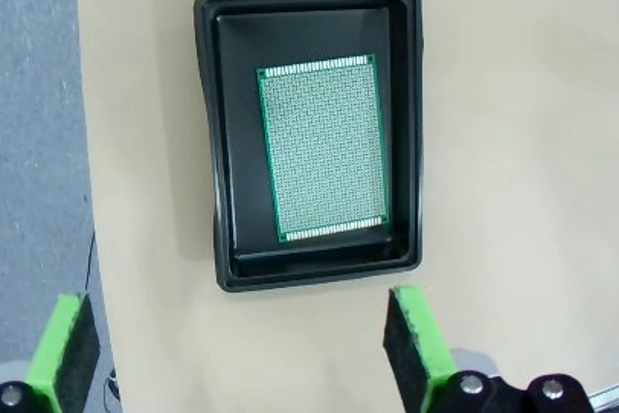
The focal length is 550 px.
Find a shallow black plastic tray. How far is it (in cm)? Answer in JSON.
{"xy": [252, 29], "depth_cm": 34.2}
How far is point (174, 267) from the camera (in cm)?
36.9
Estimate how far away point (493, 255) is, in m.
0.395
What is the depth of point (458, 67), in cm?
36.5
